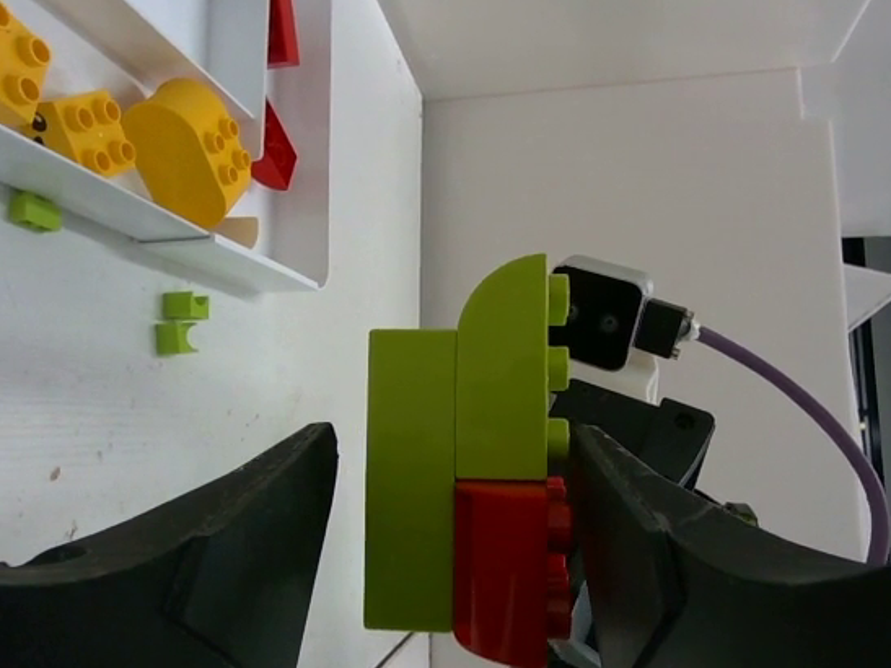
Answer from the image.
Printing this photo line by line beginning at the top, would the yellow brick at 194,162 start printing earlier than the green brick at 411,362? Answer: Yes
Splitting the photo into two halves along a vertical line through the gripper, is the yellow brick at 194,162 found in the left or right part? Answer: Left
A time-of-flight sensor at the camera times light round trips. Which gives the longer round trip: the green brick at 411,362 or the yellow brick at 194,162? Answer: The yellow brick
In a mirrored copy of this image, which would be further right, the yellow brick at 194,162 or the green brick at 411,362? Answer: The yellow brick
